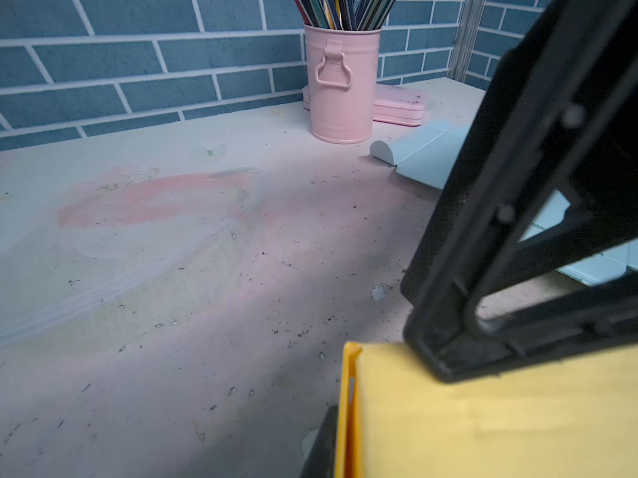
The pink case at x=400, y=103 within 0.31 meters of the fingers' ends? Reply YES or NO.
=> NO
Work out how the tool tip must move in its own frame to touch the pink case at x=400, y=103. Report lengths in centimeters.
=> right: 7.3, up: 10.5, forward: 41.1
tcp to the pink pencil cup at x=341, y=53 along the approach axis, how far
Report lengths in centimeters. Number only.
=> 30.9
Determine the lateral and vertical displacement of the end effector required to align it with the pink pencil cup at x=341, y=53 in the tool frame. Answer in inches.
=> left: 0.5, up: 5.8
